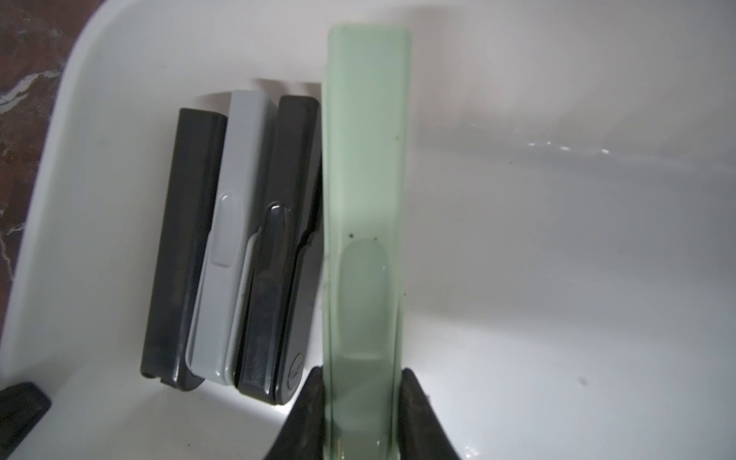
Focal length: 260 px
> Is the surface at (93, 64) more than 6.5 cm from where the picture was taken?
yes
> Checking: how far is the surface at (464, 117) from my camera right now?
Roughly 12.8 cm from the viewpoint.
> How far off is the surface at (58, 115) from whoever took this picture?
Estimated at 10.7 cm.
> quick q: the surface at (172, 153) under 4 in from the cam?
no
